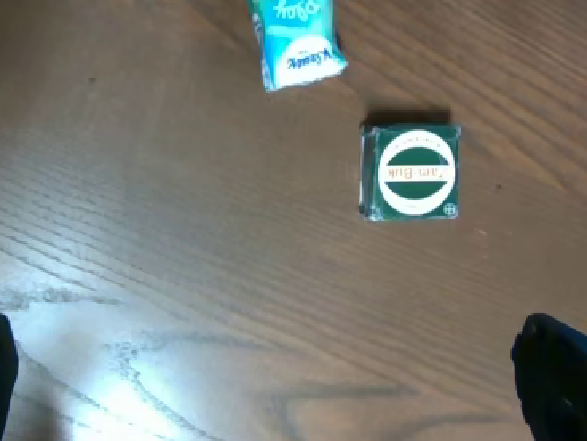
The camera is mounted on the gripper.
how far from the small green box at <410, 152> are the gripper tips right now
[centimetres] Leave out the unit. 27
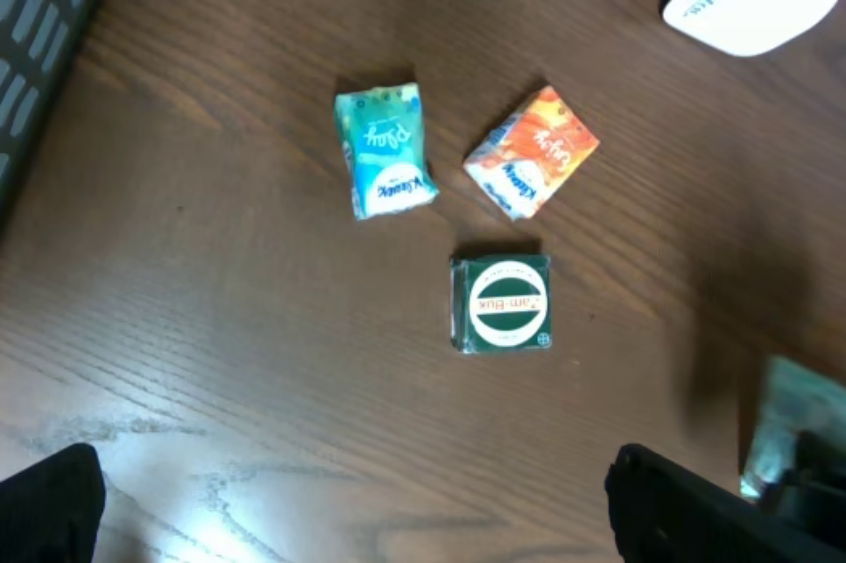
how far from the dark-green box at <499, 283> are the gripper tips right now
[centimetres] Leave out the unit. 27
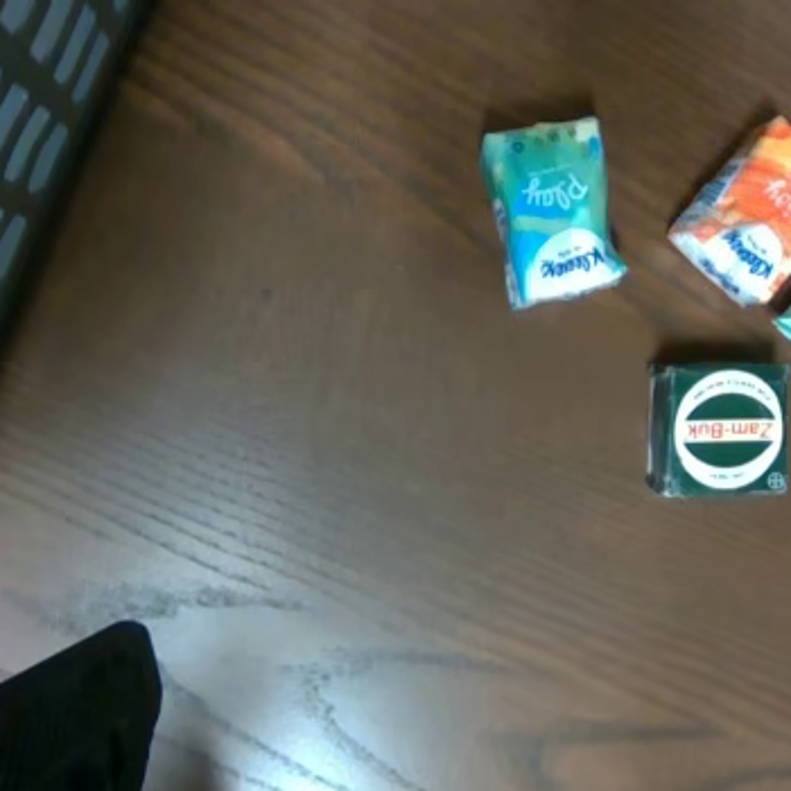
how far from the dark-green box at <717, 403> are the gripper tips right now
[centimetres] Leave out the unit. 27
